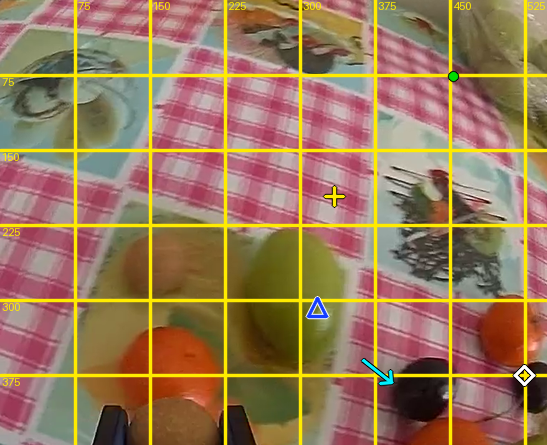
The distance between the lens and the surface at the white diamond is two hundred five millimetres.
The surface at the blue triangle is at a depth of one hundred seventy millimetres.
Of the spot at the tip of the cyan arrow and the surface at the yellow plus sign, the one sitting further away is the surface at the yellow plus sign.
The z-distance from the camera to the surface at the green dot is three hundred sixty millimetres.
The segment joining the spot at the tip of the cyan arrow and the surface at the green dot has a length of two hundred eighty-six millimetres.
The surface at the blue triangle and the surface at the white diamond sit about one hundred thirty-seven millimetres from each other.
